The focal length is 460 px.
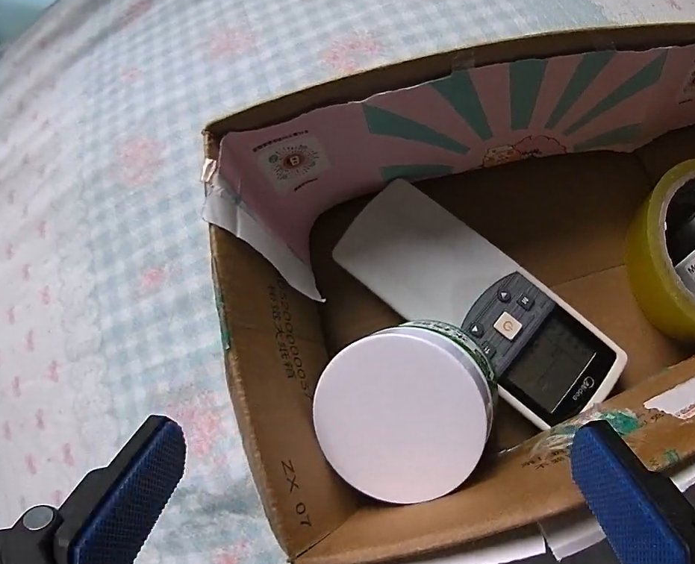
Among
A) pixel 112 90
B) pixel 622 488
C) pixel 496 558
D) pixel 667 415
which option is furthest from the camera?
pixel 112 90

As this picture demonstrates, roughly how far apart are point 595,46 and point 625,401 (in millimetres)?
162

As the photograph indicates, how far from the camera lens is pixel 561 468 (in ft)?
0.468

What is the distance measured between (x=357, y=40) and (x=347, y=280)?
18.5cm

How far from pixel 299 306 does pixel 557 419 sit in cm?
13.6

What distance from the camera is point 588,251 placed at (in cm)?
22.9

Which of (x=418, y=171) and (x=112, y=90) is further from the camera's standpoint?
(x=112, y=90)

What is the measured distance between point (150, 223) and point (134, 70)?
0.168 meters

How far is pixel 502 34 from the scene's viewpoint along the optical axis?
0.282 metres

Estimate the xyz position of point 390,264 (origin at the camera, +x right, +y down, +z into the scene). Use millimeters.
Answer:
(22, -9, 230)

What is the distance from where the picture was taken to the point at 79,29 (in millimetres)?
397

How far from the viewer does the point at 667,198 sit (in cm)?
19.1

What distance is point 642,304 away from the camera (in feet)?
0.687

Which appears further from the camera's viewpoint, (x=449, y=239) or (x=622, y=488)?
(x=449, y=239)

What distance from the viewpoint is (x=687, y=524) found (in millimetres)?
56

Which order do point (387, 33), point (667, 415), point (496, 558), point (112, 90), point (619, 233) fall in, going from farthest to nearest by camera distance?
point (112, 90), point (387, 33), point (619, 233), point (667, 415), point (496, 558)

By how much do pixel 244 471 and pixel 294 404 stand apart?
0.089 meters

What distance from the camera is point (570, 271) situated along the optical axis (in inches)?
9.00

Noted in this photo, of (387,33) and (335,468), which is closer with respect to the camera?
(335,468)

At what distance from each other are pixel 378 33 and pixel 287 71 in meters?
0.072

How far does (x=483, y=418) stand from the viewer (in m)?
0.156

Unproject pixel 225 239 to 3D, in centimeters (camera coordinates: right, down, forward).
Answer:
(-4.6, -1.6, 16.9)

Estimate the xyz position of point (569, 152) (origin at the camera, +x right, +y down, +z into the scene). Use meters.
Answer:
(0.130, -0.078, 0.243)
